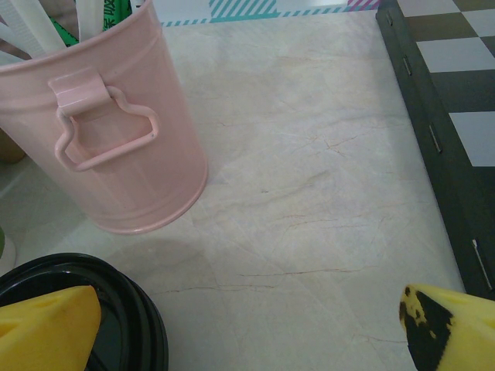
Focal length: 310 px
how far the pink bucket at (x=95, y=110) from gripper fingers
9.7 cm.
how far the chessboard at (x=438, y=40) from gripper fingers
22.8 cm.
